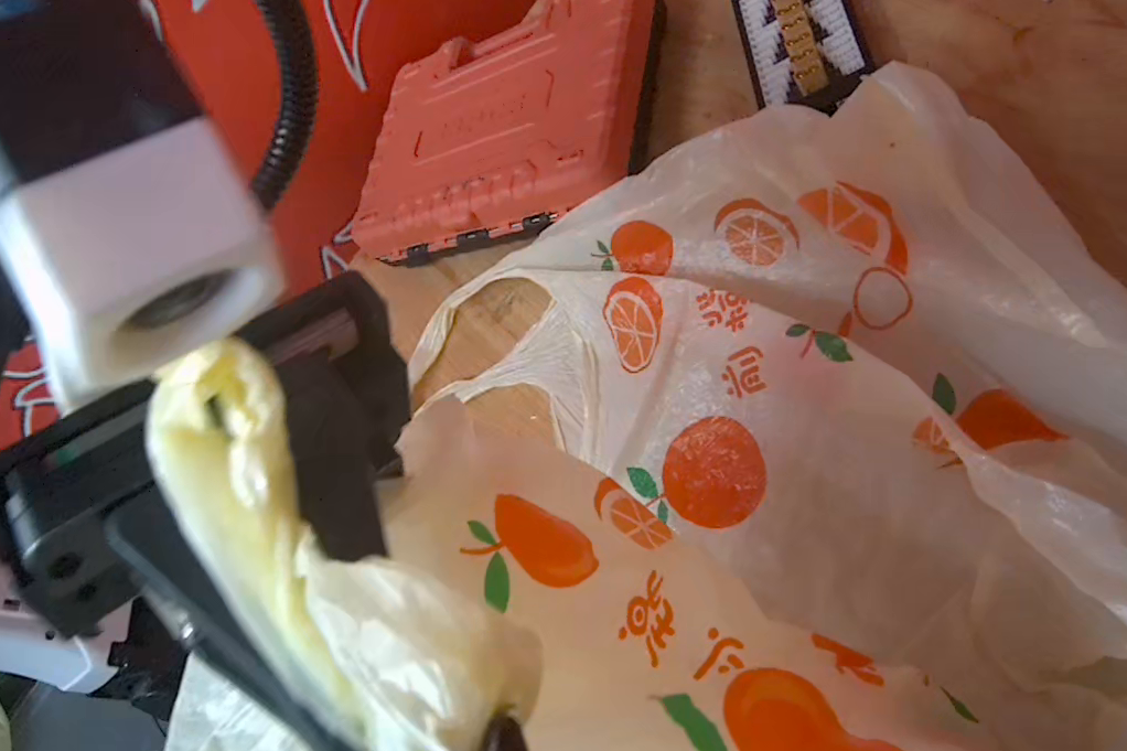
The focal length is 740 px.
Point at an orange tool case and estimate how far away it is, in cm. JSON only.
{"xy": [515, 116], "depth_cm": 57.3}
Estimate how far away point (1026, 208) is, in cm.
33.7
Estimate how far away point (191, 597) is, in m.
0.156
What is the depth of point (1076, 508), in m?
0.267
